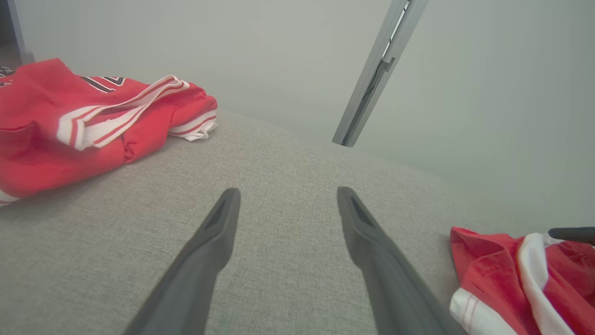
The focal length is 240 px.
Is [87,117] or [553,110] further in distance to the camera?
[553,110]

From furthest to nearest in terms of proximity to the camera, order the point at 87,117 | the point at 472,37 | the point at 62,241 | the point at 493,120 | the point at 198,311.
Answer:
the point at 493,120, the point at 472,37, the point at 87,117, the point at 62,241, the point at 198,311

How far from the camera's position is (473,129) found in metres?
0.67

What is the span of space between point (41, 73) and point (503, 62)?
2.735 ft

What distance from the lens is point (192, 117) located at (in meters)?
0.28

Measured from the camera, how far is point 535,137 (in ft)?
2.18

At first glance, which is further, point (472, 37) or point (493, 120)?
point (493, 120)

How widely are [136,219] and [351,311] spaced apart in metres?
0.18

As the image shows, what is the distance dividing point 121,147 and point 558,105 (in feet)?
3.10

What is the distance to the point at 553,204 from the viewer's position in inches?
30.15

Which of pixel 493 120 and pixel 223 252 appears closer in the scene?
pixel 223 252

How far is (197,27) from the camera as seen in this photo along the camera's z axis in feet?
1.94

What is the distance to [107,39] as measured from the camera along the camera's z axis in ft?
2.04

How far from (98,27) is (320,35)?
56.9 centimetres

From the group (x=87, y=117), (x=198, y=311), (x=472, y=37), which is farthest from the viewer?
(x=472, y=37)

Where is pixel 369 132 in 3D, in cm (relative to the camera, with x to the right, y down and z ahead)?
(20.6, -9.9, 70.7)

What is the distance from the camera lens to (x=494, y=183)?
0.75 metres

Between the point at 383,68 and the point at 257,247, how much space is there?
0.58 m

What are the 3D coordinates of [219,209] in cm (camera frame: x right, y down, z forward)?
(-3.0, 1.6, 9.1)

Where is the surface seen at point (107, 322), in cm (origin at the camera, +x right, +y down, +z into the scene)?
(-10.8, 8.8, 12.8)

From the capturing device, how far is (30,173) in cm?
14.9

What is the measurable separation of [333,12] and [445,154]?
497 mm

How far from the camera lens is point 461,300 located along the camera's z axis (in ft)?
0.60
